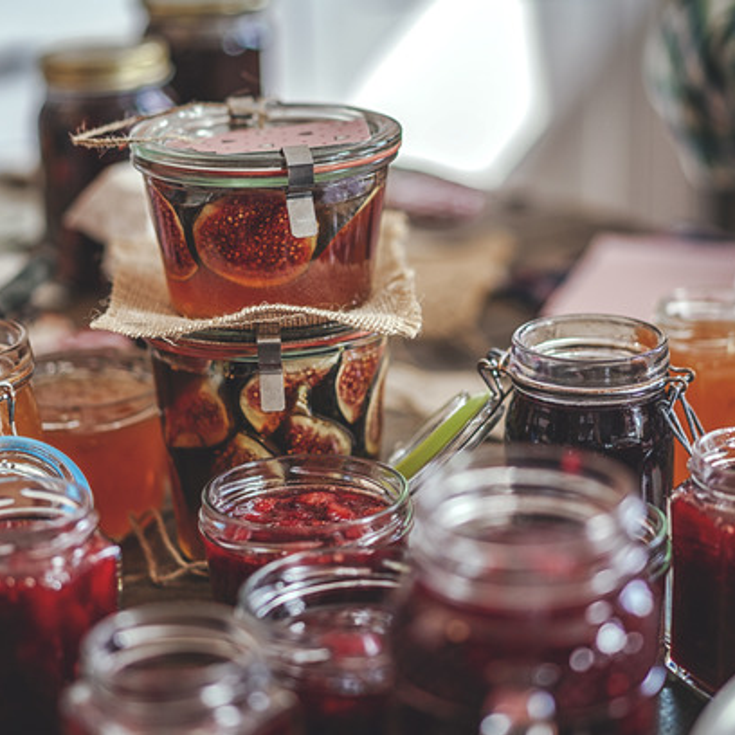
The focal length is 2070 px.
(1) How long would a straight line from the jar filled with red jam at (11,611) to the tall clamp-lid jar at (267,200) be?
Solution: 195 millimeters.
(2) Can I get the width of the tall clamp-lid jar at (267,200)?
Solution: 90 millimeters.
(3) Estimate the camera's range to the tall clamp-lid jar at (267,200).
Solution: 794 millimeters.
